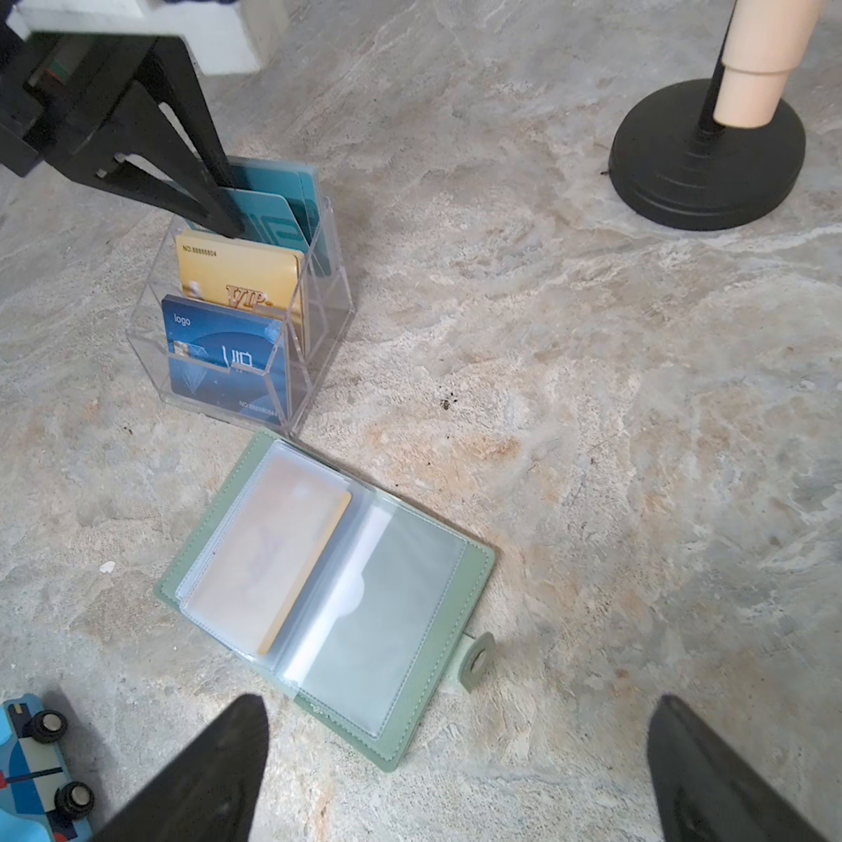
Copying the photo's arrangement of the blue toy car and the tan plastic card near (272,555) onto a shelf, which side would the blue toy car occupy, right or left? -> left
Would pulling the blue toy car toward the tan plastic card near (272,555) mean dragging it to the right in the image? -> yes
Which is safer from a crop that removes the top part of the photo, the tan plastic card near (272,555) or the blue toy car? -> the blue toy car
